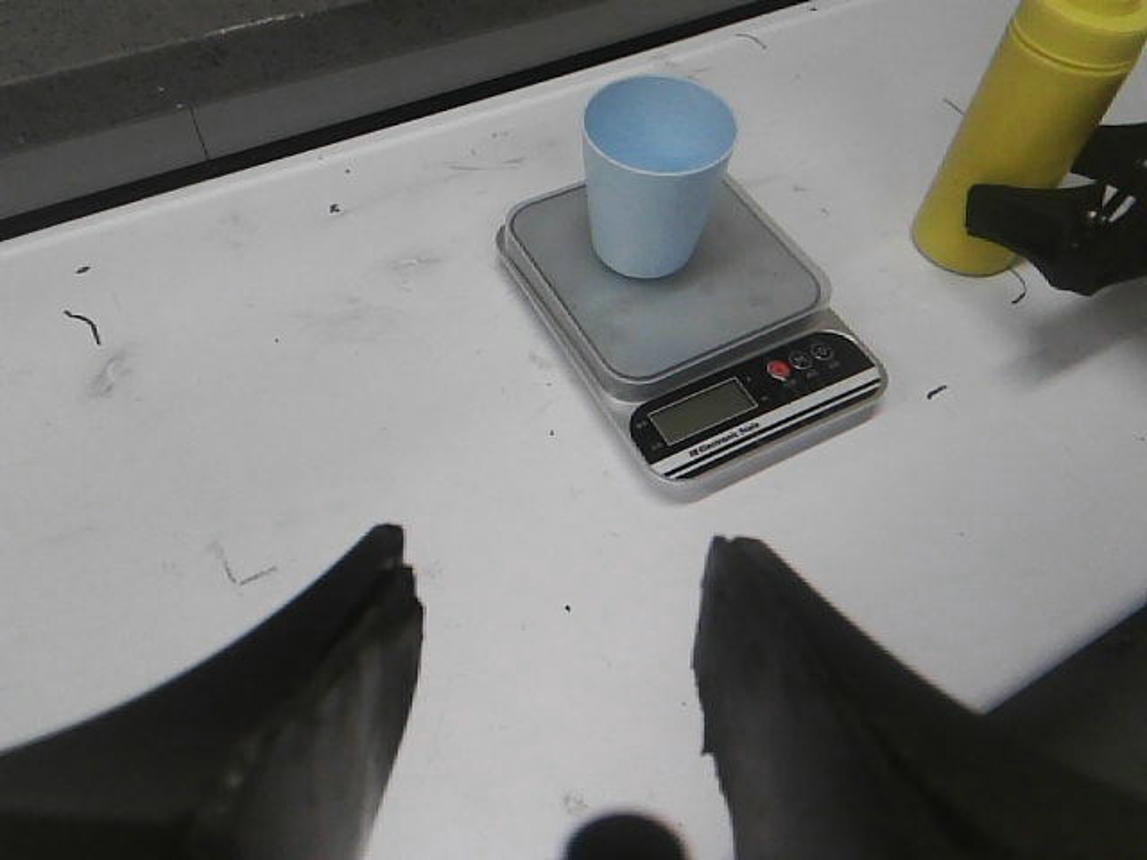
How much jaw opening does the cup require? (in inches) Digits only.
2.6
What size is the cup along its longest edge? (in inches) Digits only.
4.0
